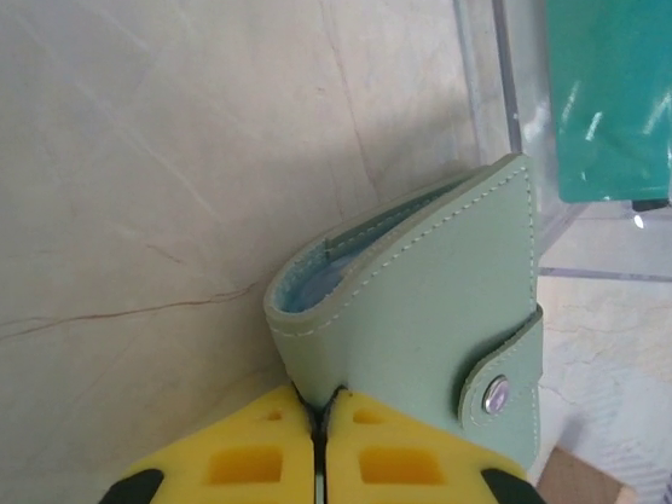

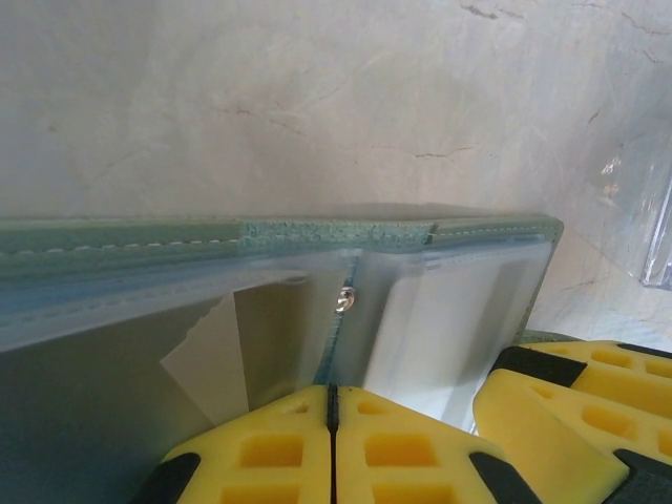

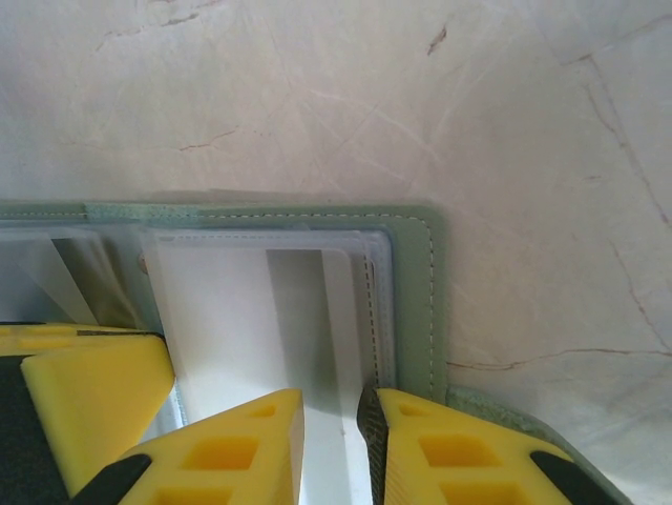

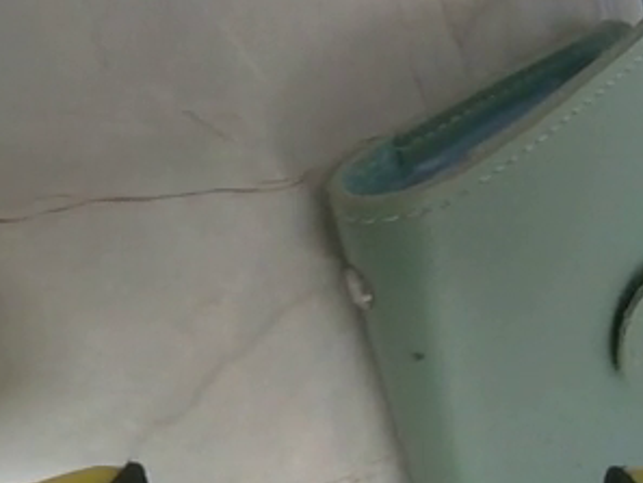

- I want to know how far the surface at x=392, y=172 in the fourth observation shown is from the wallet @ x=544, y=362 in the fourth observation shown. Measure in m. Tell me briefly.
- About 0.041 m, straight-line.
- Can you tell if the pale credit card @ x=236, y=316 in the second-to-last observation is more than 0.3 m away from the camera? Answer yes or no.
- no
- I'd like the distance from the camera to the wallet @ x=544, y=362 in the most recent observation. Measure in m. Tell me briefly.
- Close to 0.138 m.
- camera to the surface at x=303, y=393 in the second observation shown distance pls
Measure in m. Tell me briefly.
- 0.083 m, roughly.
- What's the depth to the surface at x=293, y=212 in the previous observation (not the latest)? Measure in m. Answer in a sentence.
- The surface at x=293, y=212 in the previous observation (not the latest) sits about 0.094 m away.
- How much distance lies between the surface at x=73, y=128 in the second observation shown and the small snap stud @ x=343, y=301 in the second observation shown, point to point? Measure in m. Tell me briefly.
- approx 0.053 m
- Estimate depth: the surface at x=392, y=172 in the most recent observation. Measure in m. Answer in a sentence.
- The surface at x=392, y=172 in the most recent observation sits about 0.128 m away.
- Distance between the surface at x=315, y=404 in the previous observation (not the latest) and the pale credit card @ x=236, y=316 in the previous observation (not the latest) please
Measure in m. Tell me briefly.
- Somewhere around 0.030 m.
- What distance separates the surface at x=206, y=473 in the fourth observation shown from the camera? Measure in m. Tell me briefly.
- Around 0.127 m.
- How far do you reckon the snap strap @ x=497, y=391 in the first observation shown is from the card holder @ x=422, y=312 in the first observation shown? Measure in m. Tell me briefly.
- Roughly 0.039 m in a straight line.
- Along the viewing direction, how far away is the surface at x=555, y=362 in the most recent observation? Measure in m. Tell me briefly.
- Looks like 0.140 m.
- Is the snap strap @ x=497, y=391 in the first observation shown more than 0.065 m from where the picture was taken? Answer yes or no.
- yes
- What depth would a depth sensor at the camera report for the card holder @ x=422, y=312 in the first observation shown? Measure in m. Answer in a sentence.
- The camera is 0.097 m from the card holder @ x=422, y=312 in the first observation shown.
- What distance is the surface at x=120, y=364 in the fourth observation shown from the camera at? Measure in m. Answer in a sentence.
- It's about 0.114 m away.
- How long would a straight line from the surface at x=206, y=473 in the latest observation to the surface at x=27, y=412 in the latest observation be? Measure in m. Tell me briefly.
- About 0.030 m apart.
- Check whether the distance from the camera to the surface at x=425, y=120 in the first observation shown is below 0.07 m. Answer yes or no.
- no
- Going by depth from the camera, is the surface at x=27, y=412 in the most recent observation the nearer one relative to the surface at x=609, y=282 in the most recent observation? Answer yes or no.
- yes
